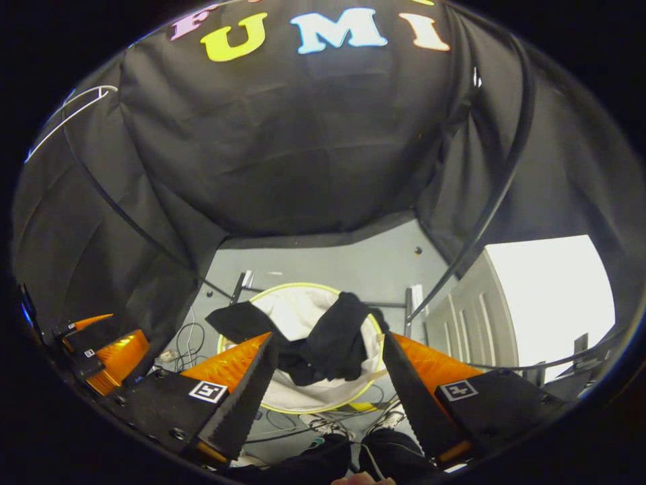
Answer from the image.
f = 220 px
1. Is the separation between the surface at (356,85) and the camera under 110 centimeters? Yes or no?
yes
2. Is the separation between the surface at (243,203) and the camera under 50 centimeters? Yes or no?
no
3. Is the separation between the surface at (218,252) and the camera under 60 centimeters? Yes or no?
no
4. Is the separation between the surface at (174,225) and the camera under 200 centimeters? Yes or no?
yes
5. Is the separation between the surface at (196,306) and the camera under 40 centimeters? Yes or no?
no
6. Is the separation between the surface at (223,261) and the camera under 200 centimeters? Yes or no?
yes
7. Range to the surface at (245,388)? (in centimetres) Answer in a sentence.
The depth of the surface at (245,388) is 7.4 centimeters.
